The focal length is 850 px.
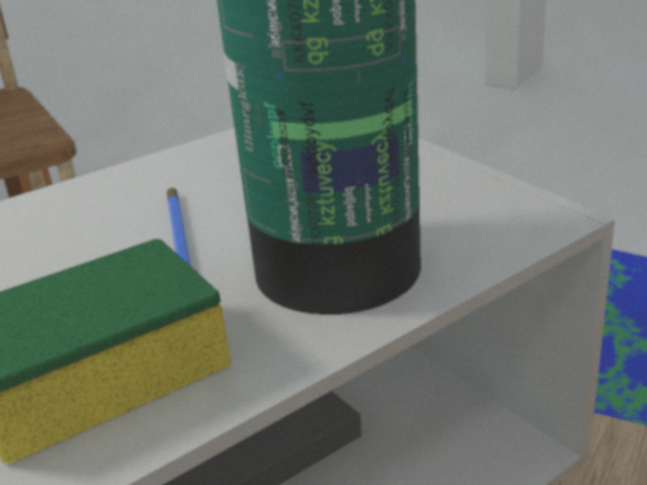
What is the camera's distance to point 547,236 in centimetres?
46.7

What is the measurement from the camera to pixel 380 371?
26.02 inches

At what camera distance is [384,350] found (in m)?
0.39

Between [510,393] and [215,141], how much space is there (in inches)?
10.86

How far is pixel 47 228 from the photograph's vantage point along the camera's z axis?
1.700ft

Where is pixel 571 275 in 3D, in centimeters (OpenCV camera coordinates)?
(15.1, 2.0, 50.9)

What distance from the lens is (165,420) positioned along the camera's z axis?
0.36 metres

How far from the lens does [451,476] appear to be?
21.98 inches

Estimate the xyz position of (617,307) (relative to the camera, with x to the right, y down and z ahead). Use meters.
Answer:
(0.256, 0.057, 0.722)

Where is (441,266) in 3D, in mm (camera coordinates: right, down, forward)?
(62, 13, 448)

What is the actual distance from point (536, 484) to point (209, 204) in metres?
0.28

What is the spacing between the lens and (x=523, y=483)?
0.55 meters

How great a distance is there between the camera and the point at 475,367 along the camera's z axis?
0.62 metres

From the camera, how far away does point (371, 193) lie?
38.9 cm

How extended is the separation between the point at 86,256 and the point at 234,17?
185 mm
